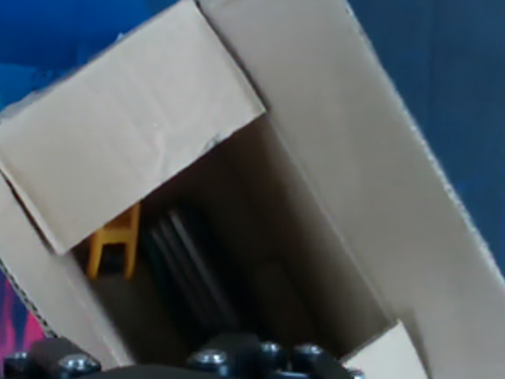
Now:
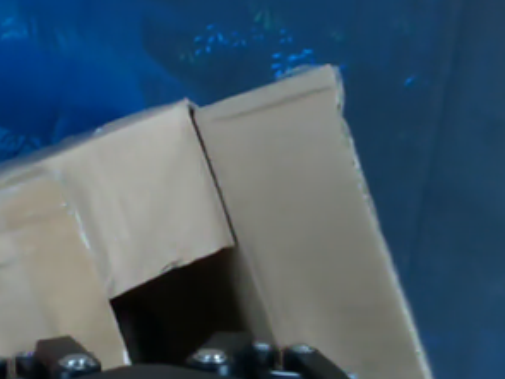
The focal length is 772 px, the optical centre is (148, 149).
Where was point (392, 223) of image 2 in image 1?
[405, 84]
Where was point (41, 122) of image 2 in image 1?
[64, 54]
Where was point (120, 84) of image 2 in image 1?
[128, 5]
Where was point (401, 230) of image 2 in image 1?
[414, 89]
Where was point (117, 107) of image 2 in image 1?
[129, 26]
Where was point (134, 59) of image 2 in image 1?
out of view
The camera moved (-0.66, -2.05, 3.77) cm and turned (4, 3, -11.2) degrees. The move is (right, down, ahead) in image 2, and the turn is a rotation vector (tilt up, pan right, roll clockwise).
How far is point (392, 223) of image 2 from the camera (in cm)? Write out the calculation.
In image 1: (405, 84)
Lens distortion: small
With the camera's turn undone = (405, 84) rotated by (-4, -3, 11.2) degrees = (363, 185)
Shift in y = 185 - 223 = -38 px
Pixels from centre = 185 - 149 = 36 px
Depth = (focal length * move down - pixels from centre * move ahead) / shift = (772 * (-2.05) - 36 * 3.77) / (-38) = (-1582.6 - 135.72) / (-38) = -1718.32 / (-38) = 45.2 cm
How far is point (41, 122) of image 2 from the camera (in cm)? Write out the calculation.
In image 1: (64, 54)
Lens distortion: small
With the camera's turn undone = (64, 54) rotated by (-4, -3, 11.2) degrees = (39, 89)
Shift in y = 89 - 122 = -33 px
Pixels from centre = 89 - 149 = -60 px
Depth = (focal length * move down - pixels from centre * move ahead) / shift = (772 * (-2.05) - (-60) * 3.77) / (-33) = (-1582.6 - (-226.2)) / (-33) = -1356.4 / (-33) = 41.1 cm
